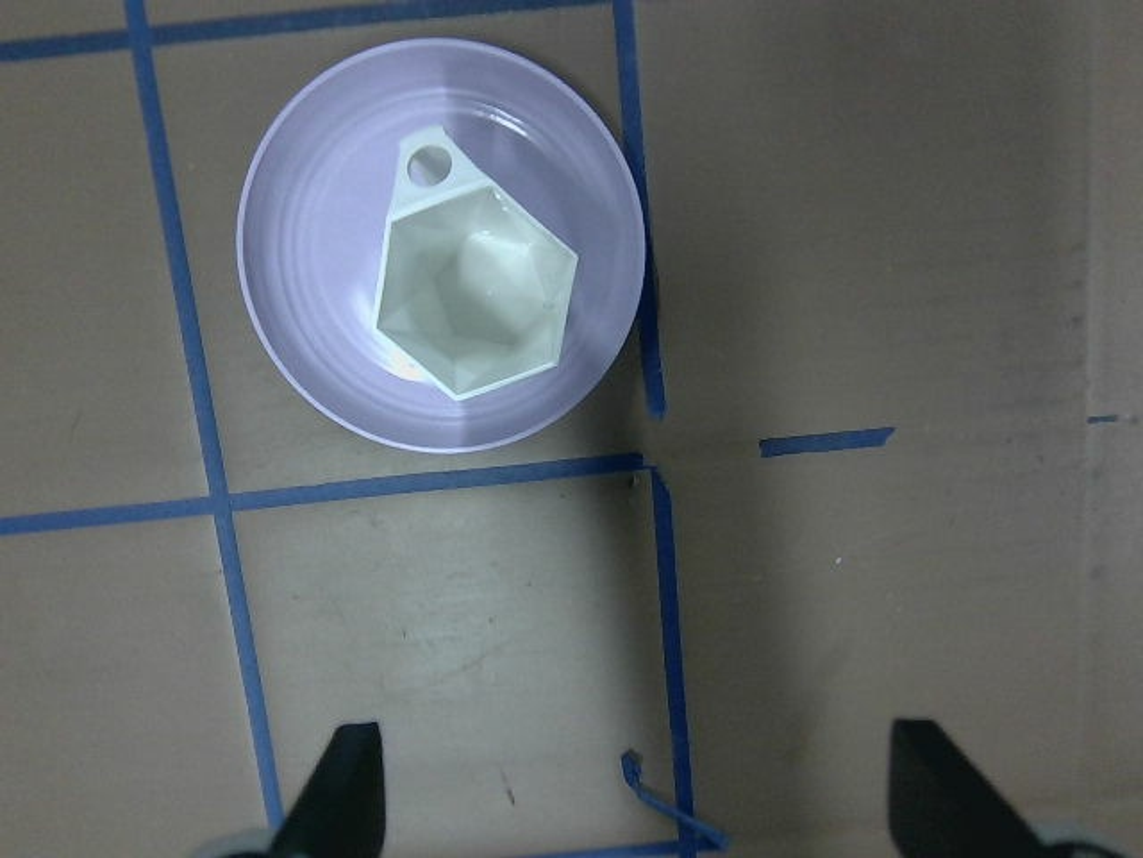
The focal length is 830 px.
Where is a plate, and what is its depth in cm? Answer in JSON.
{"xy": [318, 179], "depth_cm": 41.6}
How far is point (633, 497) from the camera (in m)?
0.458
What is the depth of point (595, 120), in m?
0.402
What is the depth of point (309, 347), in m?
0.426
